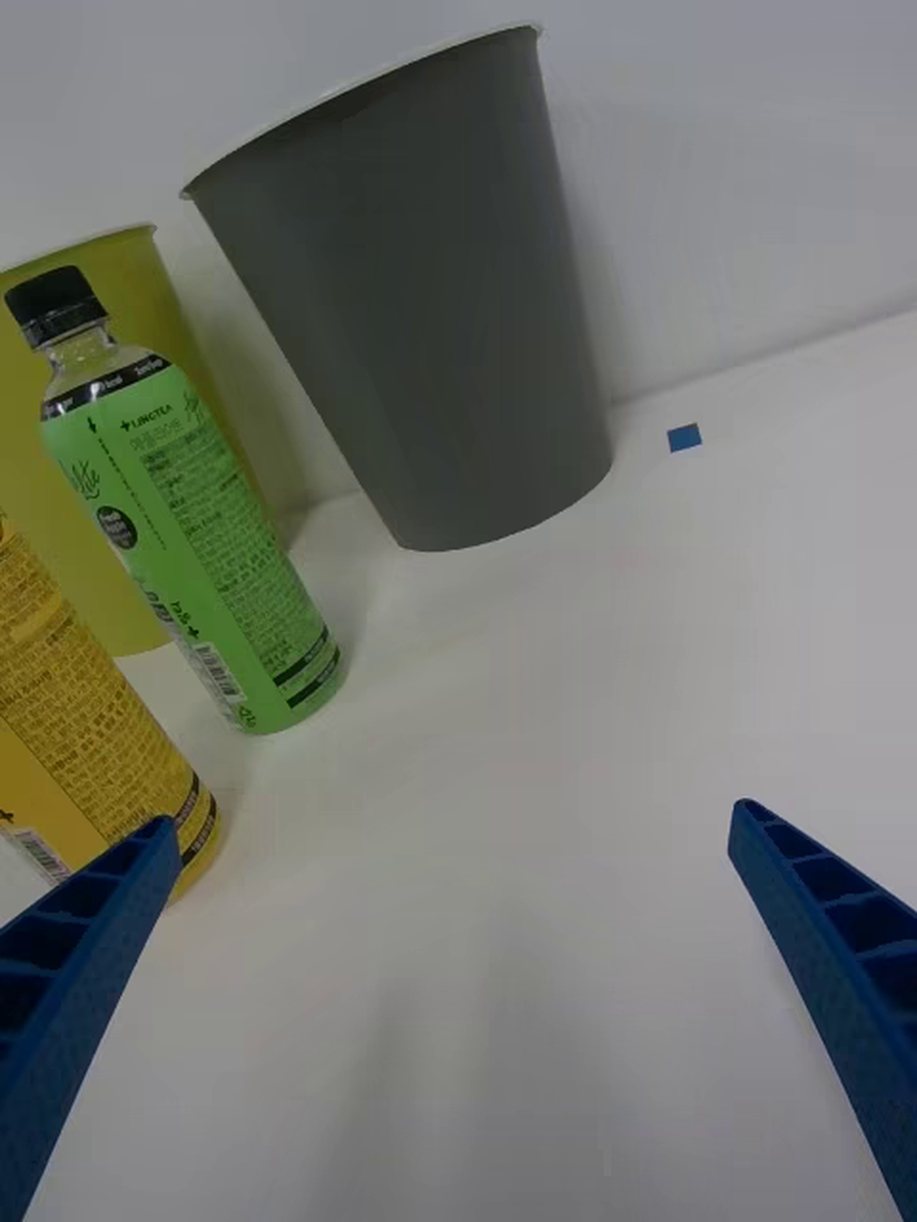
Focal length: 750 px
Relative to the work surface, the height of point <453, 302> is 132 millimetres.
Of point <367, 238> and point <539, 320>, point <539, 320> is lower.
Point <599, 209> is 132 millimetres above the work surface.
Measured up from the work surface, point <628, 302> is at 68 millimetres.
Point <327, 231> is 183 millimetres above the work surface.
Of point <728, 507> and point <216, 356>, point <216, 356> is higher.
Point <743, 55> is 182 millimetres above the work surface.
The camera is 178 millimetres above the work surface.
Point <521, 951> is 0 millimetres above the work surface.
